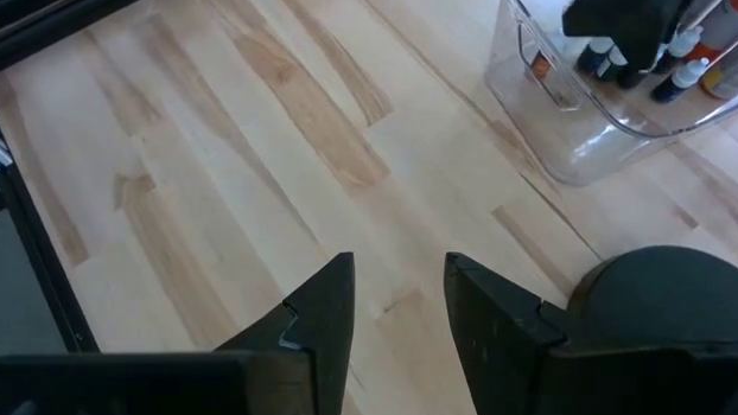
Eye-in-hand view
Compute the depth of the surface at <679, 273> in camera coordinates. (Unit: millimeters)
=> 277 millimetres
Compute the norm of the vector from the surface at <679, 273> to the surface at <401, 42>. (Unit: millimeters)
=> 310 millimetres
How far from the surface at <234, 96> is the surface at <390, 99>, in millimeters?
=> 152 millimetres
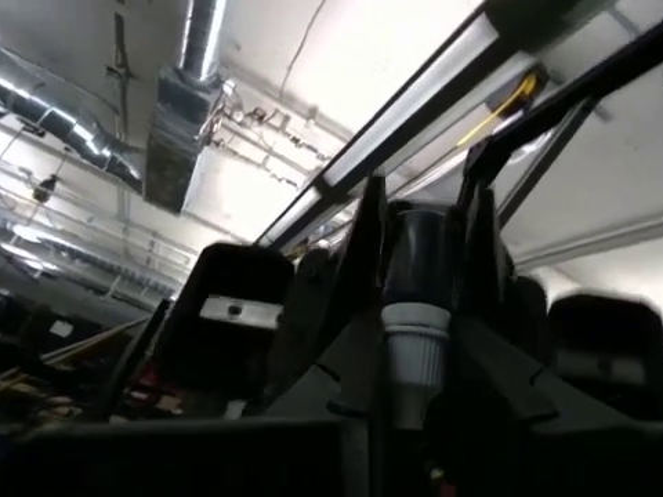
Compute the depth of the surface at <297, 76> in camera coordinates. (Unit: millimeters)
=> 2658 millimetres
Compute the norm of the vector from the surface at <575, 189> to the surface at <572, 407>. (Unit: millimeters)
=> 2855 millimetres
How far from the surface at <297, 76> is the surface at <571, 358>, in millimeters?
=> 2727 millimetres
